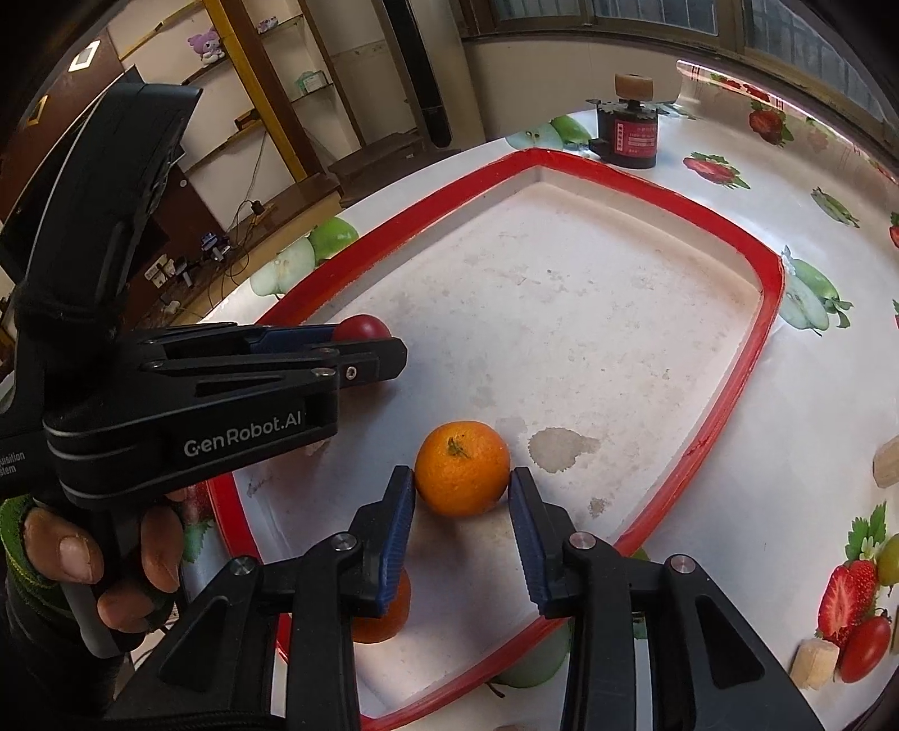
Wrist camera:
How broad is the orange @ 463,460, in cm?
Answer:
My estimate is 3.3 centimeters.
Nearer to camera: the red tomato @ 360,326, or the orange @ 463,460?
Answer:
Closer: the orange
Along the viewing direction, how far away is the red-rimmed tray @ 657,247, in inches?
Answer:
Approximately 7.0 inches.
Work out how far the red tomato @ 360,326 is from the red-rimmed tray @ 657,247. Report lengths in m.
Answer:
My estimate is 0.180 meters.
